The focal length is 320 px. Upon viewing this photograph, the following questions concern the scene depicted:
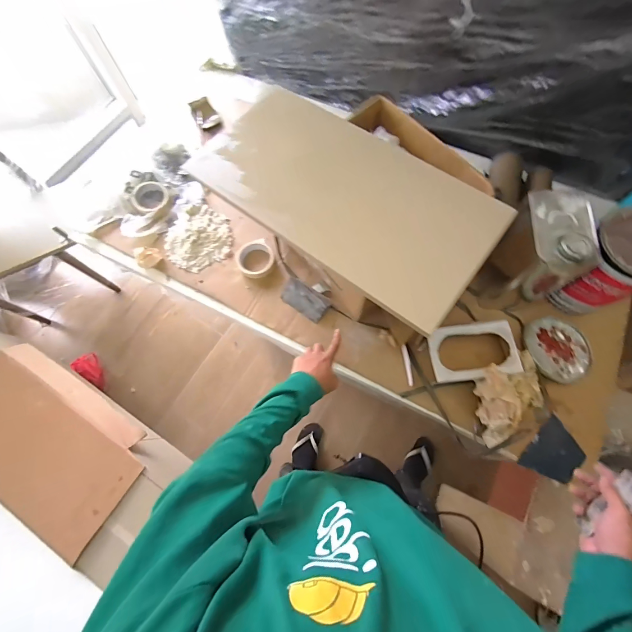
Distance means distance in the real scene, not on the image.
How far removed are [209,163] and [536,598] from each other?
3.952 ft

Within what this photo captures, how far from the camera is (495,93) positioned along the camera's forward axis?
2.538ft

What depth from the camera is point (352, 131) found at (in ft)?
2.289

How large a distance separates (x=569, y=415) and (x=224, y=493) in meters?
0.732

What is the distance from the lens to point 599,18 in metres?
0.582

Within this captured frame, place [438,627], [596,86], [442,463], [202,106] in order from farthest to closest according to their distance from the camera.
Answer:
[442,463] → [202,106] → [596,86] → [438,627]

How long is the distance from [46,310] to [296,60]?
1.698 m

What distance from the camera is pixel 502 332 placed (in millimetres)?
720

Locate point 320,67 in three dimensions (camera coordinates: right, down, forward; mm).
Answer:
(14, -731, 948)

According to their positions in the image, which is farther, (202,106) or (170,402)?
(170,402)

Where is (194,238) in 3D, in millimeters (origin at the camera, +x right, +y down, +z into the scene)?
(-322, -204, 853)

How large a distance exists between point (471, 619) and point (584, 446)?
2.074ft

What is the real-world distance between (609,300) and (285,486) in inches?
29.63

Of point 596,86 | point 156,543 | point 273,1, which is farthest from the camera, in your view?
point 273,1

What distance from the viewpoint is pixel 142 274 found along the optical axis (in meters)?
0.843

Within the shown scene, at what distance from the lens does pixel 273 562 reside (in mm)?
286

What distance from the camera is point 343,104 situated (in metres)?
1.063

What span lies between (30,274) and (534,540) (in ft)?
7.655

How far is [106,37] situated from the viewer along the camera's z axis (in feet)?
5.933

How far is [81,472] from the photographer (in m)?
0.897

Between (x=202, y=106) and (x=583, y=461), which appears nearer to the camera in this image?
(x=583, y=461)

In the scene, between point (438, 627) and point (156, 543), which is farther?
point (156, 543)

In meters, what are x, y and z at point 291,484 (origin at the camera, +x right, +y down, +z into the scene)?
(-0.045, 0.306, 0.587)
